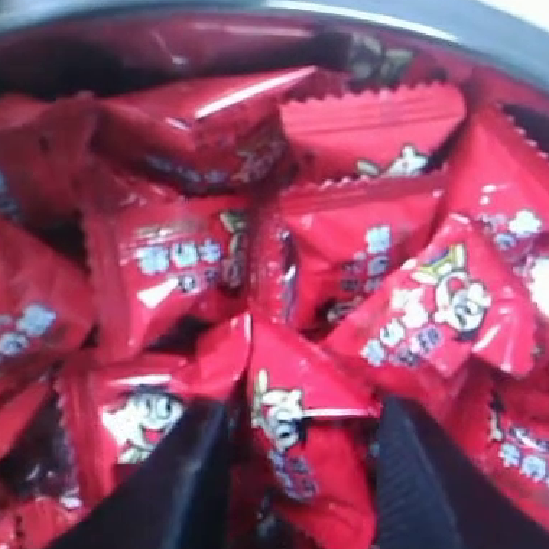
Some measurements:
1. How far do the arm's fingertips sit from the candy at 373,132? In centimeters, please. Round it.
5
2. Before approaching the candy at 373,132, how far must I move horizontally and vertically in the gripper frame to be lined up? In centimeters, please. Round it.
right by 1, then up by 5
